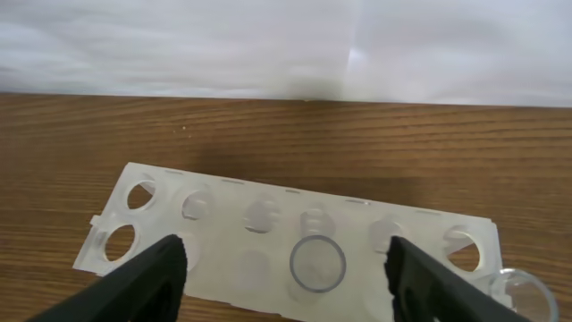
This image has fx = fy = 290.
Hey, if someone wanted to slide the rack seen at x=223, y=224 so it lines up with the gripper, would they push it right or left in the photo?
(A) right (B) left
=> A
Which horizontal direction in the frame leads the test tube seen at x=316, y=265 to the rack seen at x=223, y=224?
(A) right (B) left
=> B
